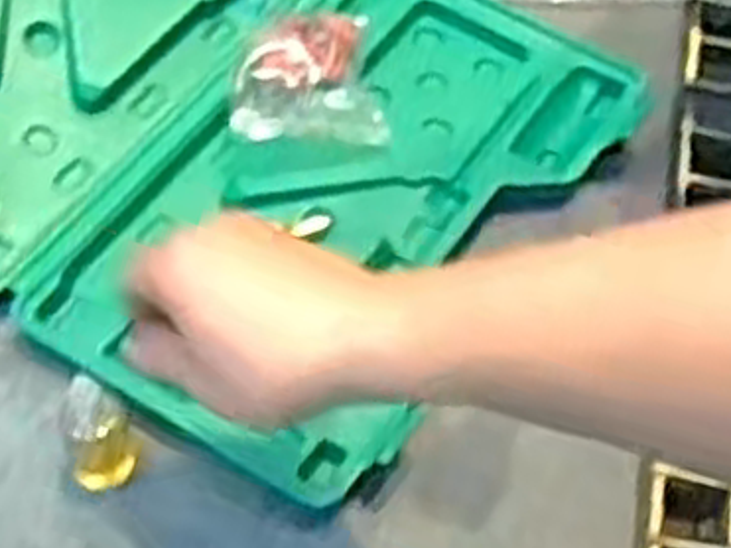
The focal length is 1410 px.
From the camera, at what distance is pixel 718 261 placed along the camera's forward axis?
406 millimetres

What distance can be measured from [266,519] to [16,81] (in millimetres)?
286

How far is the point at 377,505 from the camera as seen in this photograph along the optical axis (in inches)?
26.58

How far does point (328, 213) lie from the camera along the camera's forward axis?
0.757m

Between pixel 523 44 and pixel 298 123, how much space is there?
0.168 m

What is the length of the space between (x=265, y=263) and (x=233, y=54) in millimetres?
325

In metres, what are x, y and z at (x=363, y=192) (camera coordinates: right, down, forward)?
(-0.001, -0.045, 0.765)

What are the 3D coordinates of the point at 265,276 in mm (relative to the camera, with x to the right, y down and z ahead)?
(-36, 1, 511)

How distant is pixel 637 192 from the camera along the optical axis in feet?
2.595

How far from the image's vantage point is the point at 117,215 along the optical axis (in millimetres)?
758

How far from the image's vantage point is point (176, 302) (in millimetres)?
529

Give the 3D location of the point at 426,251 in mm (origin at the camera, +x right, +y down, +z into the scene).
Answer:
(33, -12, 762)

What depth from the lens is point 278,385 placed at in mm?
502

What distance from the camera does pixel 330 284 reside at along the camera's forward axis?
1.652ft

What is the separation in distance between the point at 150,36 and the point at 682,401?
481 millimetres

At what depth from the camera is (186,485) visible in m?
0.682

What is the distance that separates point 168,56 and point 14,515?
283 mm
